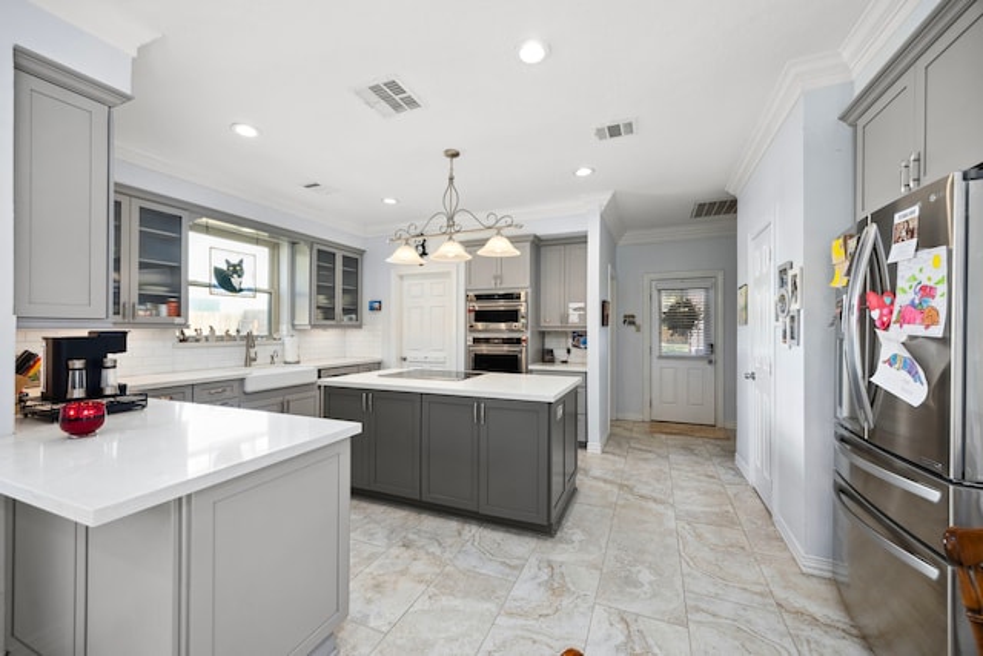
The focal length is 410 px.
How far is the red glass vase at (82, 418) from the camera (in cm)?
146.8
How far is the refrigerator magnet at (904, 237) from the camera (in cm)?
146.0
